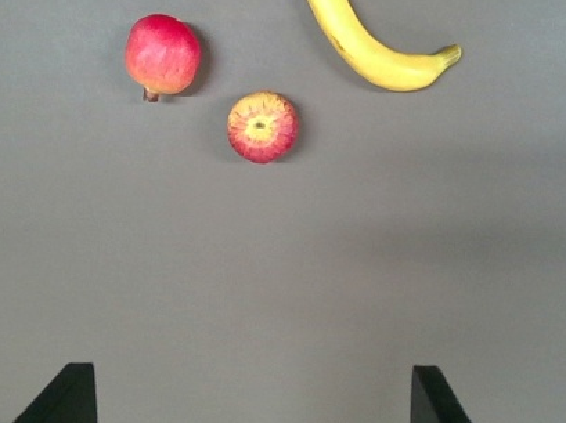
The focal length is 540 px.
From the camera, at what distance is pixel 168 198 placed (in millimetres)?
623

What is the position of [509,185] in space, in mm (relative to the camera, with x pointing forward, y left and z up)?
(592, -252, 29)

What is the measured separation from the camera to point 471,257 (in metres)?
0.614

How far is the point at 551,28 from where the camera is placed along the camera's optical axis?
551 mm

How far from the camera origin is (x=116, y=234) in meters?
0.637

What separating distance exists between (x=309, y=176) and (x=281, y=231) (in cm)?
7.2

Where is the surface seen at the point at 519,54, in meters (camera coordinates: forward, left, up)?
(0.560, -0.251, 0.167)

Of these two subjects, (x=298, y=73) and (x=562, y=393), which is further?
(x=562, y=393)

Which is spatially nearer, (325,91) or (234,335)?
(325,91)

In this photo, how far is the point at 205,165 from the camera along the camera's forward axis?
610mm

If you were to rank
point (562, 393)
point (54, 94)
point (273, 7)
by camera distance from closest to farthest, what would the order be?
point (273, 7), point (54, 94), point (562, 393)

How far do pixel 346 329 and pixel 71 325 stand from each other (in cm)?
33.9

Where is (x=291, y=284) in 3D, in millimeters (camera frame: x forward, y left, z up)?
(637, -10, -85)

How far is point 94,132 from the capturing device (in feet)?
2.003

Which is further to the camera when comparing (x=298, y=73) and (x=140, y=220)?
(x=140, y=220)

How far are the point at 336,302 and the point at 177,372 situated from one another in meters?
0.219

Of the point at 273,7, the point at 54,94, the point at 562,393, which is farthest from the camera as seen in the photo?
the point at 562,393

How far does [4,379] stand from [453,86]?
65.6cm

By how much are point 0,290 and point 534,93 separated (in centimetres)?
66.7

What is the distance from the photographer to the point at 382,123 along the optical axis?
0.586 meters

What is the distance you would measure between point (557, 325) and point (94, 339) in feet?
1.826

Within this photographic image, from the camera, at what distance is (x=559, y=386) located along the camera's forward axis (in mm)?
644

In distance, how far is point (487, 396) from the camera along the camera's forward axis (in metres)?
0.653
